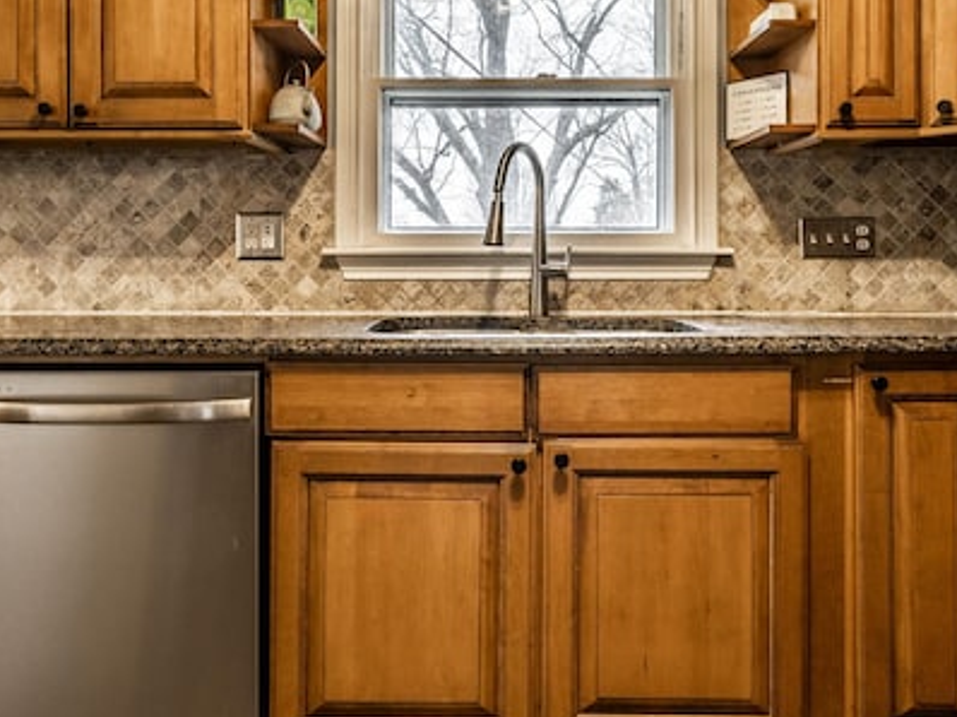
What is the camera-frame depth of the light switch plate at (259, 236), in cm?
247.7
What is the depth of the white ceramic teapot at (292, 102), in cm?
222.9
